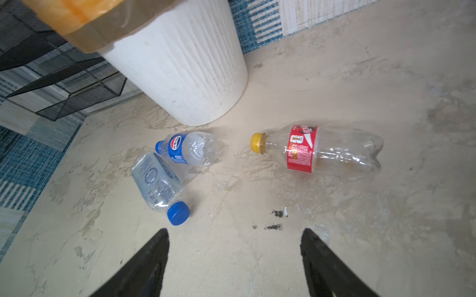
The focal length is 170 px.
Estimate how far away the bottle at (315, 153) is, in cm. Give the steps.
Physical size ≈ 5.6 cm
Edges: (313, 173), (319, 127)
Size in pixels = √((319 − 313)² + (173 − 127)²) = 46 px
Depth = focal length × physical size / size in pixels = 170 × 5.6 / 46 = 20.7 cm
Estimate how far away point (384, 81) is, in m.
0.271
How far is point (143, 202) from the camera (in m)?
0.347
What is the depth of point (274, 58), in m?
0.401
